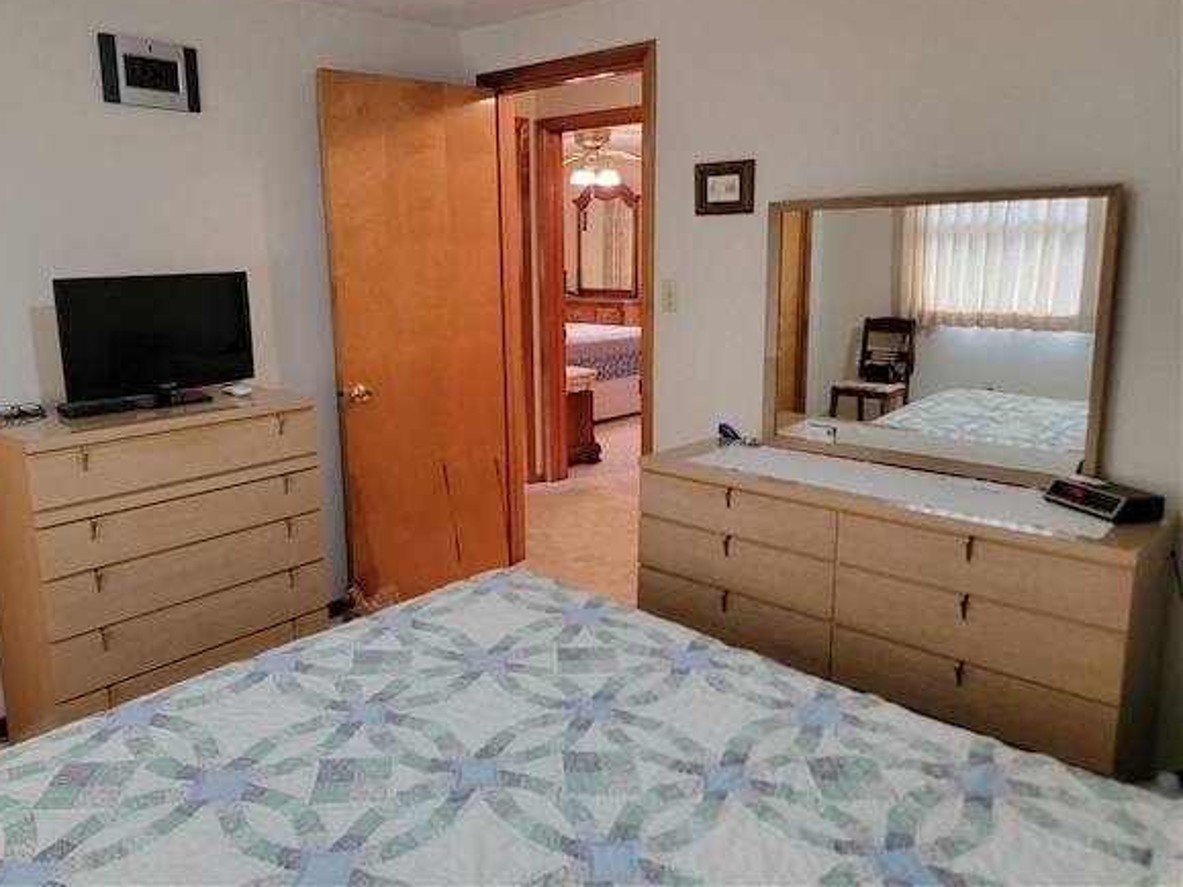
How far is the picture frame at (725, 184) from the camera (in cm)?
291.6
